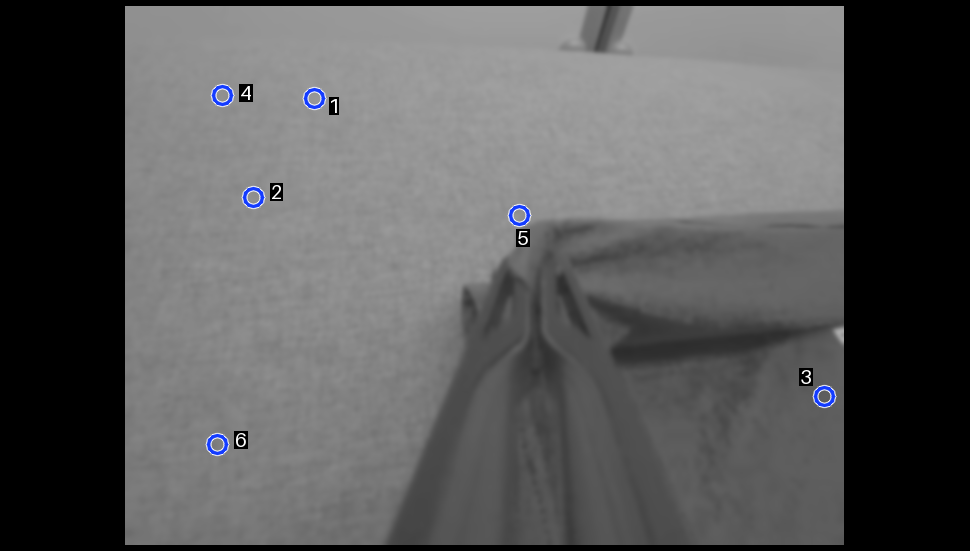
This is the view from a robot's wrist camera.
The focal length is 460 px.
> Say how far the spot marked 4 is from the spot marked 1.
4.3 centimeters.
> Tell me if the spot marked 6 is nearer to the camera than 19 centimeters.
Yes.
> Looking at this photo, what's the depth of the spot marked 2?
18.4 centimeters.
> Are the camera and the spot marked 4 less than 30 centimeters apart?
Yes.
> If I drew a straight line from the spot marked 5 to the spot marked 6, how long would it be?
12.2 centimeters.
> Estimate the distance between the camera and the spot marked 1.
23.4 centimeters.
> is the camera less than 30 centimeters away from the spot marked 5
Yes.
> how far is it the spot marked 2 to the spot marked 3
22.2 centimeters.
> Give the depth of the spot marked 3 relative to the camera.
14.7 centimeters.
